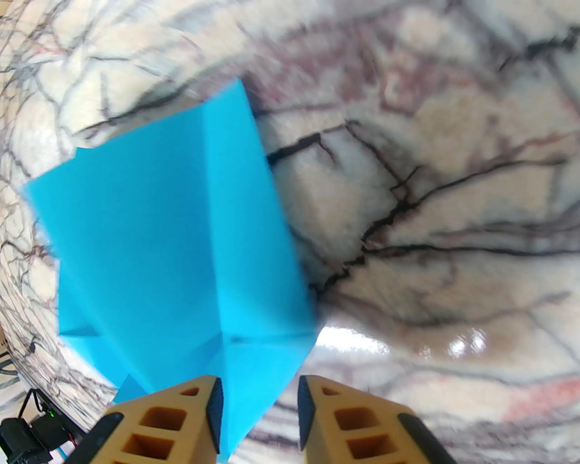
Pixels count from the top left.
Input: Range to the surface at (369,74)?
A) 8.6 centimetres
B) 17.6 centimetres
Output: A)
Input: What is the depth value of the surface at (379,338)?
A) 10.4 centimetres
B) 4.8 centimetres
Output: A)
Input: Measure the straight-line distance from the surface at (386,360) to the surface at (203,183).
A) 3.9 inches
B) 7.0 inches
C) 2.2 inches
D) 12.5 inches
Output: A)
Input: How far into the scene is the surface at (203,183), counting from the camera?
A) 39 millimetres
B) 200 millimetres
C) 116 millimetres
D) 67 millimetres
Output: C)
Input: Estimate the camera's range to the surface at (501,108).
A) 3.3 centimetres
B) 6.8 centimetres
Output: B)
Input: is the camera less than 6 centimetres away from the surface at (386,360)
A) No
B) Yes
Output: A)
